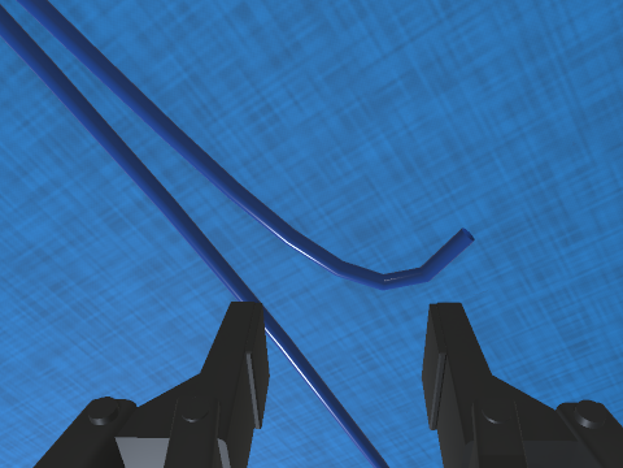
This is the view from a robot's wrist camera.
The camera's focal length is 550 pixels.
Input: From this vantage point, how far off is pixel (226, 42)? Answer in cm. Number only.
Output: 17.0
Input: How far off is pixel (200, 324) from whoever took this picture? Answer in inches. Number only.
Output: 9.1
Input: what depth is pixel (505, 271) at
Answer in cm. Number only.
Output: 20.9
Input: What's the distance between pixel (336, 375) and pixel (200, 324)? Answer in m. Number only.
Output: 0.064
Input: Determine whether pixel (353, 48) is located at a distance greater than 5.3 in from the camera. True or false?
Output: True.
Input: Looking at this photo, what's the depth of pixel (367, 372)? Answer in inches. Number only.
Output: 9.5
